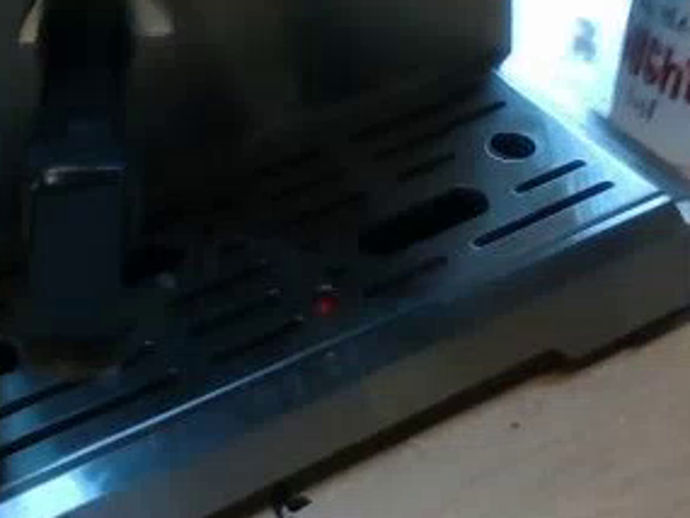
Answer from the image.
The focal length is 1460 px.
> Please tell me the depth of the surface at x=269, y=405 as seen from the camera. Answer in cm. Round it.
47 cm.
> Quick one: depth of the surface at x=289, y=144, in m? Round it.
It's 0.57 m away.
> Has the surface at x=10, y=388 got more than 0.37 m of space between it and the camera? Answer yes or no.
yes
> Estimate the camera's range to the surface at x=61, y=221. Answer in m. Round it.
About 0.32 m.
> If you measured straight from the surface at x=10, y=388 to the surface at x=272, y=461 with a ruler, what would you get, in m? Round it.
0.09 m
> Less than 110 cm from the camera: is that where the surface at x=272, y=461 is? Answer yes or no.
yes
